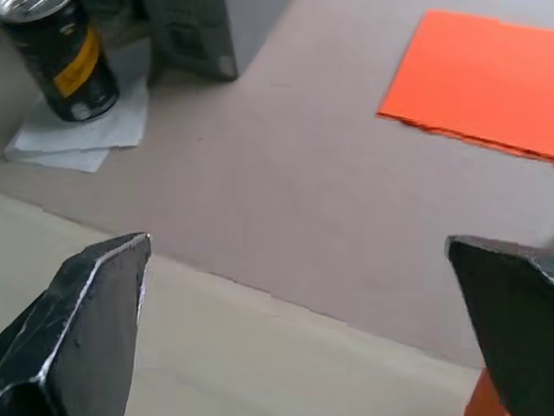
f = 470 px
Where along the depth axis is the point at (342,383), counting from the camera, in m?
0.255 meters.
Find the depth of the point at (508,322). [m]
0.082 meters.
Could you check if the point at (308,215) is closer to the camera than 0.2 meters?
No.
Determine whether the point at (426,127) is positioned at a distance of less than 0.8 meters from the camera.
Yes.
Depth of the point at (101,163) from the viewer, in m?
0.380 meters.
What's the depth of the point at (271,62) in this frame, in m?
0.441 meters.
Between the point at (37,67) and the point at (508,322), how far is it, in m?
0.397 meters.
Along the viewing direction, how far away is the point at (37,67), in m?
0.371 meters.
